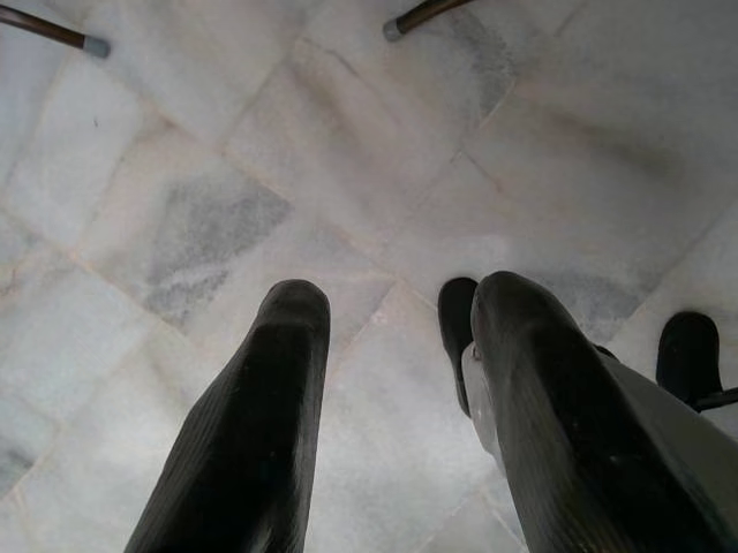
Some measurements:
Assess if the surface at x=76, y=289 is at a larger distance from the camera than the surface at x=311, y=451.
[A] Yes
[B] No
A
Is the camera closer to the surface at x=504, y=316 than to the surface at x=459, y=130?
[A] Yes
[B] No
A
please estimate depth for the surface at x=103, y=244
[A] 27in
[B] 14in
A
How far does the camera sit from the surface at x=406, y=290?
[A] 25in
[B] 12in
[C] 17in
A
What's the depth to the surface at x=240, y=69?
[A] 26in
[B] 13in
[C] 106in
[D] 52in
A
